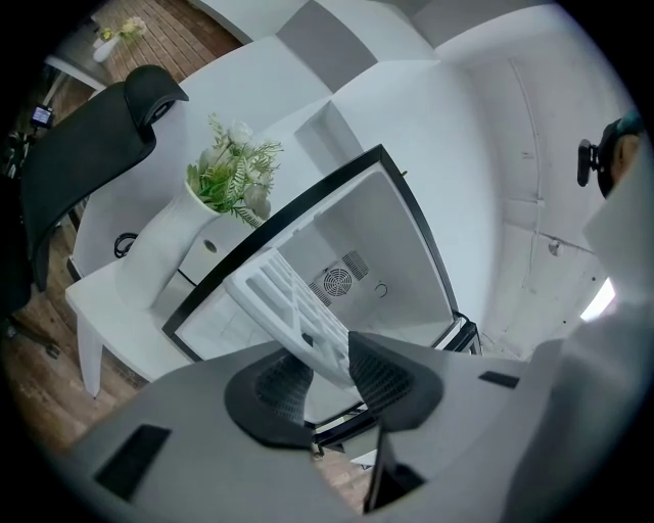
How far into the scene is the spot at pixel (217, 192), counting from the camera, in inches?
6.7 inches
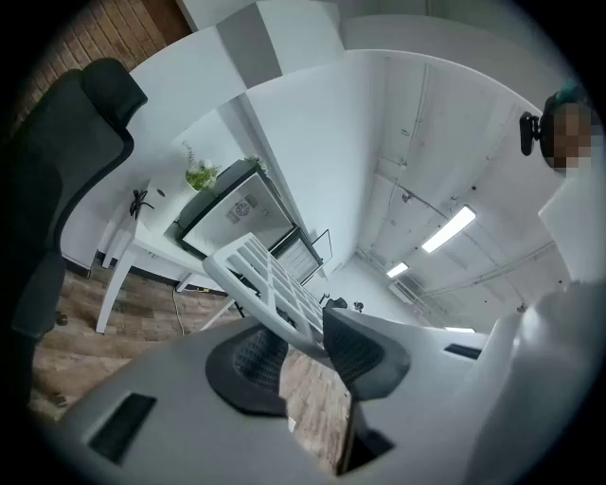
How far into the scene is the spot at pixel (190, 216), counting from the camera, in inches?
19.8 inches
